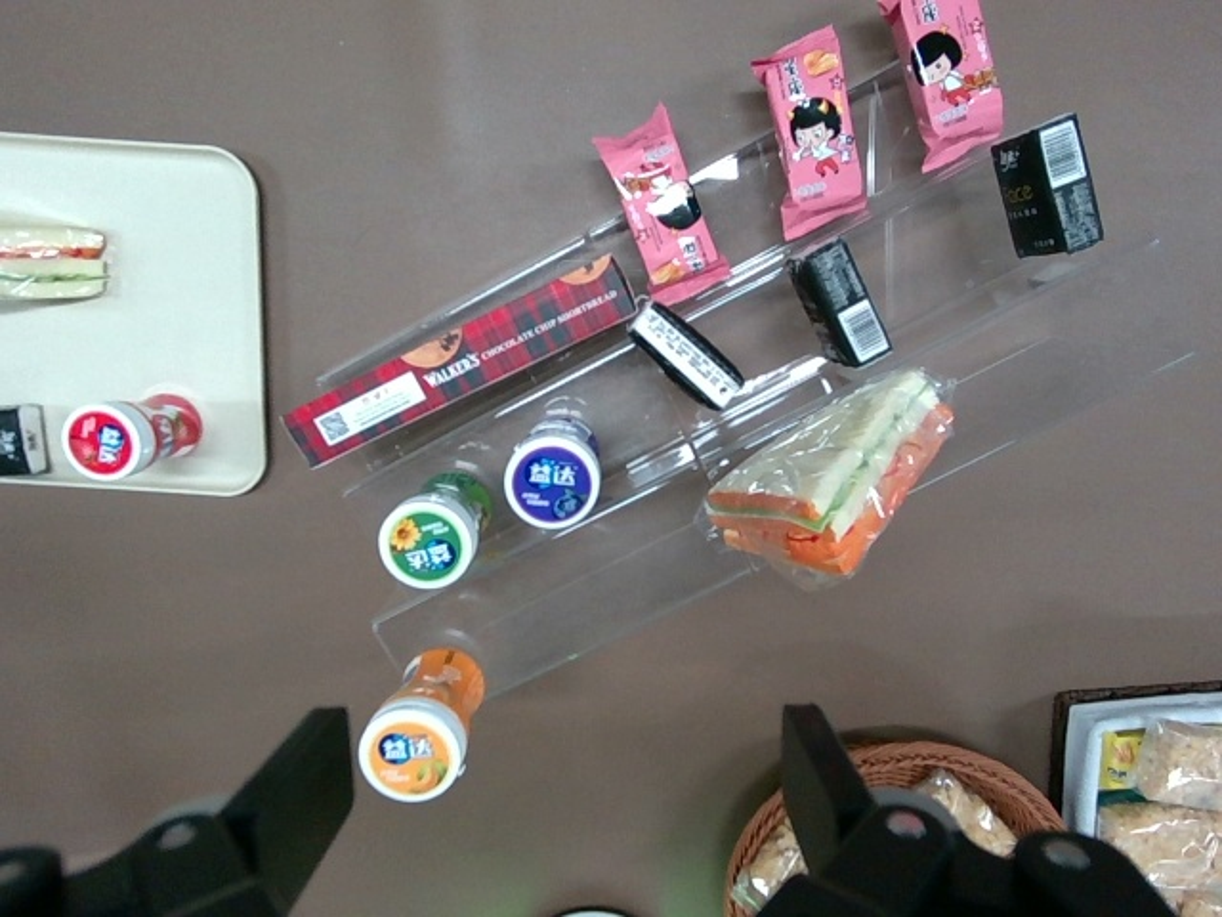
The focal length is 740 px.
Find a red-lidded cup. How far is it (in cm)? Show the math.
Pixel: (117, 438)
Endpoints: (127, 401), (138, 473)
Span in the image = √((138 − 127)² + (473 − 401)²) = 73 px
Actual span ≈ 5.1 cm
Depth = focal length × actual span / span in the image = 740 × 5.1 / 73 = 51.7 cm
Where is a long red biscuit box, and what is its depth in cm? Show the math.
Pixel: (587, 300)
Endpoints: (296, 440), (627, 283)
Span in the image = √((627 − 296)² + (440 − 283)²) = 366 px
Actual span ≈ 23.7 cm
Depth = focal length × actual span / span in the image = 740 × 23.7 / 366 = 47.9 cm
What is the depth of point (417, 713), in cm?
38.4
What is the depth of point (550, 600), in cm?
61.3
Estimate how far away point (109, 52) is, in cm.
53.1
